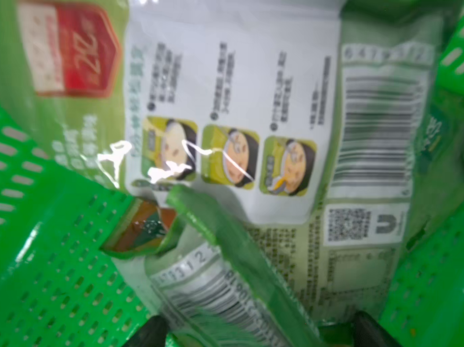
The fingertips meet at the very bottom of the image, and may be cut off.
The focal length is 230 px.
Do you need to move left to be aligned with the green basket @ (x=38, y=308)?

yes

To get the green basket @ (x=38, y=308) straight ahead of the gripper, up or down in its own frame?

down

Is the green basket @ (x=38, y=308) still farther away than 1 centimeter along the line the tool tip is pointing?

yes

